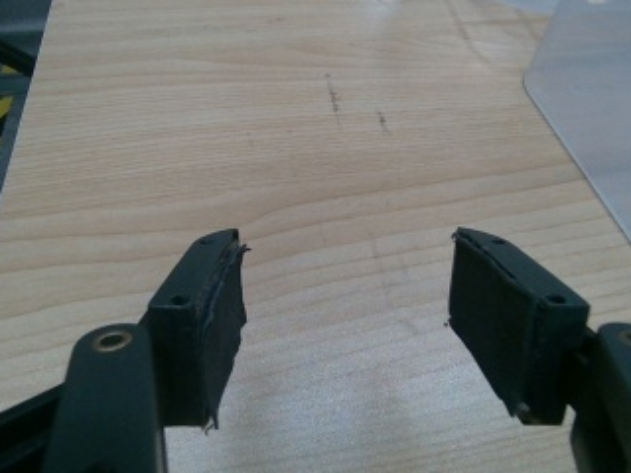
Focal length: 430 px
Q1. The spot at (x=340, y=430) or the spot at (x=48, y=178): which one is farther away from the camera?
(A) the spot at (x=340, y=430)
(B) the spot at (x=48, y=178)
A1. (B)

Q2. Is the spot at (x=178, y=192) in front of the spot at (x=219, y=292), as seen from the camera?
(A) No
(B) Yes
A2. (A)

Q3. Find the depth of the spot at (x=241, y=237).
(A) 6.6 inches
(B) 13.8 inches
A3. (A)

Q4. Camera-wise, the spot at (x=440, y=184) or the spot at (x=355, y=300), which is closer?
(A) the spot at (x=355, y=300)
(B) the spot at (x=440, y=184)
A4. (A)

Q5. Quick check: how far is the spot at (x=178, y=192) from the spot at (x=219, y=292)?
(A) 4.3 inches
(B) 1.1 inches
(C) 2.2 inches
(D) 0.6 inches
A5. (A)

